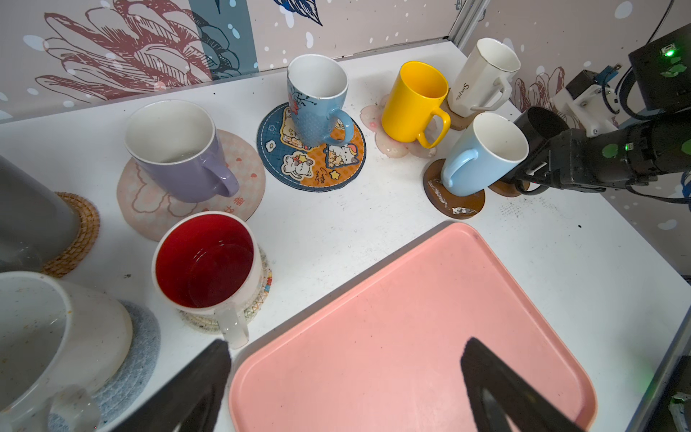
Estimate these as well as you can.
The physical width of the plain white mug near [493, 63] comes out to 0.097 meters.
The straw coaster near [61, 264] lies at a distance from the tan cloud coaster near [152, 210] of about 0.094 meters.
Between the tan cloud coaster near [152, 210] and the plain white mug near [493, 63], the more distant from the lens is the plain white mug.
